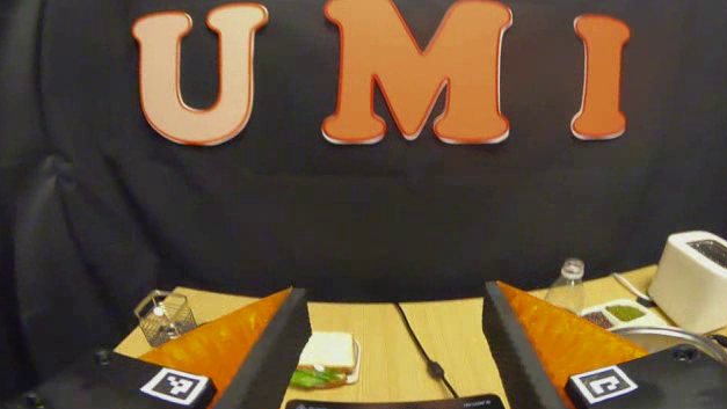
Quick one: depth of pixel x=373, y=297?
0.707 metres

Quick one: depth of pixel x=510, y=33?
0.468 metres

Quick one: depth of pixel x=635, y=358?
0.075 metres

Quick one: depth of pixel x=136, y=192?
0.629 metres

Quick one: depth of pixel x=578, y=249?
0.648 metres

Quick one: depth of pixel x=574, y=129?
0.529 metres

